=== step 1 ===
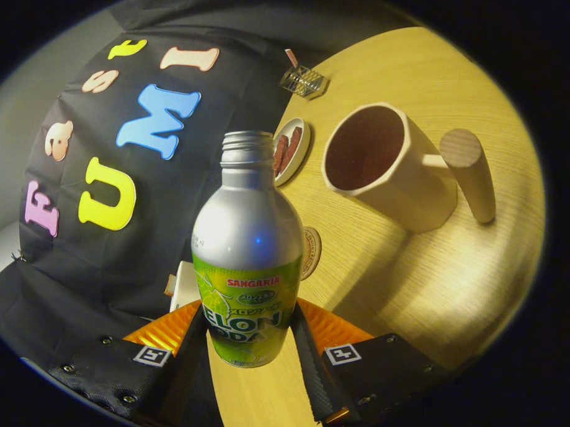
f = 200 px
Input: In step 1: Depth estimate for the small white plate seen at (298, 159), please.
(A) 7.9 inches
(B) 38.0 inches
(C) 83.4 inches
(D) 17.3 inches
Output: D
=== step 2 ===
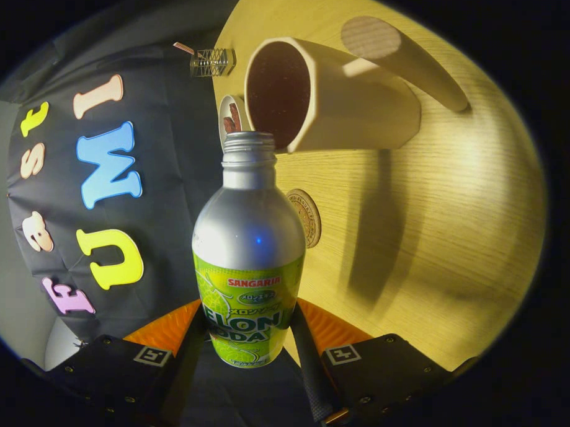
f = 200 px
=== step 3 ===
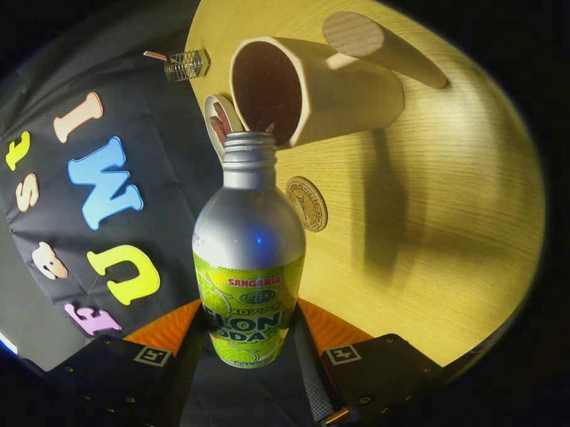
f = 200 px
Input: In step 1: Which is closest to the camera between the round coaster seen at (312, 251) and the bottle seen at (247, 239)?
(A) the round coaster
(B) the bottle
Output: B
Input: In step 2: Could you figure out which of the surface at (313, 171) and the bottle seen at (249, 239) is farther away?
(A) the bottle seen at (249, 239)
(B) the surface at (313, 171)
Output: B
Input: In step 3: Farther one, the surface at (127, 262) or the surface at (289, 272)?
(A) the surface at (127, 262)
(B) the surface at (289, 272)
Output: A
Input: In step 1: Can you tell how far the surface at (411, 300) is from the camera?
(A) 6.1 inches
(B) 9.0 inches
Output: A
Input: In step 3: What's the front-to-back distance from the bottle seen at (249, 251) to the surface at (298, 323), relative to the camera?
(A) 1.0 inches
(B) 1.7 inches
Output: A
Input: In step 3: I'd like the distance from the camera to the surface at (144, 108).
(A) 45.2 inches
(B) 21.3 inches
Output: B
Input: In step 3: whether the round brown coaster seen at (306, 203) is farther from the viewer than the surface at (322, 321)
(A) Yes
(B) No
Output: A
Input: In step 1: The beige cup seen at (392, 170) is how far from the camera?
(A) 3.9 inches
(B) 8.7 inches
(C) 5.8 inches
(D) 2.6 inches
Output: A
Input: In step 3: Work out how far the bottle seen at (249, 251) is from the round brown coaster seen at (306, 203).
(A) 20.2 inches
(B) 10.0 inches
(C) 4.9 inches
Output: B
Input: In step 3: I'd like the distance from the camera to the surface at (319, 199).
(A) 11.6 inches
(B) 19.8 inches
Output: A
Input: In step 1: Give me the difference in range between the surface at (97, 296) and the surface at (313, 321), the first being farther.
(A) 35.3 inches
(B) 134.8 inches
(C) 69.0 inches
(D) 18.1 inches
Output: D
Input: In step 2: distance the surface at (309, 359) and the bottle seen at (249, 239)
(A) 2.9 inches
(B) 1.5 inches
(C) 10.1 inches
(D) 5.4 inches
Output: A
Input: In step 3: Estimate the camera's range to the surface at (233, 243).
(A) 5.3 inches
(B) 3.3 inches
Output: B
